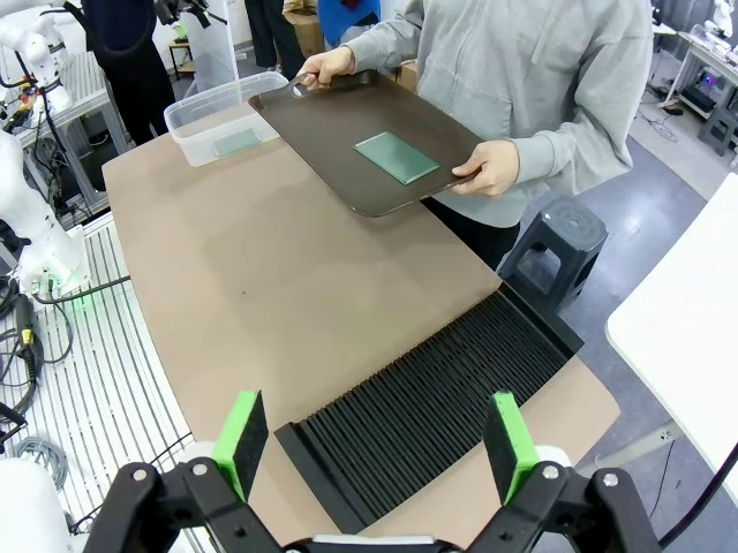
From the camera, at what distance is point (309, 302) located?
0.713 metres

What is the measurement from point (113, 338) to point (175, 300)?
25.3 centimetres

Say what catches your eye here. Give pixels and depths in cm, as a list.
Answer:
- stool [558, 248]: 146.1 cm

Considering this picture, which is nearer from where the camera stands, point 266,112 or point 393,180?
point 393,180

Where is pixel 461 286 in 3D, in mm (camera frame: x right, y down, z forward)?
(169, 2, 741)

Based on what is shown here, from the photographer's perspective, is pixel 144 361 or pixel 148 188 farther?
pixel 148 188

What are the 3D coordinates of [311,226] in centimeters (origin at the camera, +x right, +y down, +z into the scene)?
(-11.3, -11.7, 81.3)

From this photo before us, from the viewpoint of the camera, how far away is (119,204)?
2.780 feet

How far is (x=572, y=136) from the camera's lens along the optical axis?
572 millimetres

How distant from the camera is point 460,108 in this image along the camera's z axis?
2.323 feet

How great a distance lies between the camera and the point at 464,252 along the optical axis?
30.97 inches

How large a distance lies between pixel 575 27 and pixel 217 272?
0.756 m

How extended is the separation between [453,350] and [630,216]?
6.945 ft

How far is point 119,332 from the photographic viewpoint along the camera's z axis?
0.808 metres

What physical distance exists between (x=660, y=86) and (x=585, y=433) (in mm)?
4491

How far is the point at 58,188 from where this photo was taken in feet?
5.890

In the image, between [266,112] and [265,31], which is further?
[265,31]

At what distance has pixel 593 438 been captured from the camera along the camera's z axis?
57.4cm
